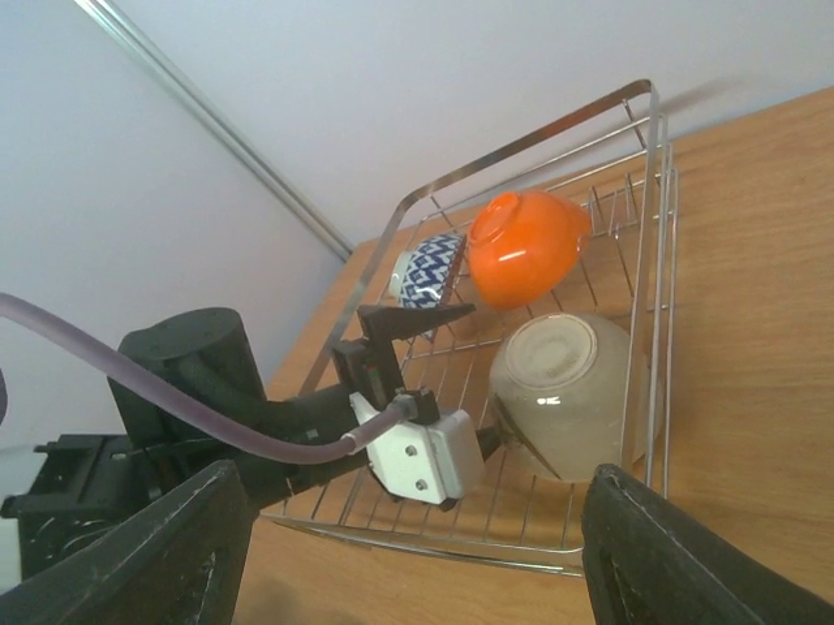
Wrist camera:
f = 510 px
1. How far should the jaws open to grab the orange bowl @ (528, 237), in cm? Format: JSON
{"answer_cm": 10.0}
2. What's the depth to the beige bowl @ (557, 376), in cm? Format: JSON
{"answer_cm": 31.2}
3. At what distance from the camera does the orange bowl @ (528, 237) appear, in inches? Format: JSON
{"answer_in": 15.6}
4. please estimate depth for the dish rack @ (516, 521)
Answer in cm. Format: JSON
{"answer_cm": 36.8}
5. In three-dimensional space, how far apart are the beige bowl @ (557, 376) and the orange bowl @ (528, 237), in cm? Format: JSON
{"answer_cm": 12.9}
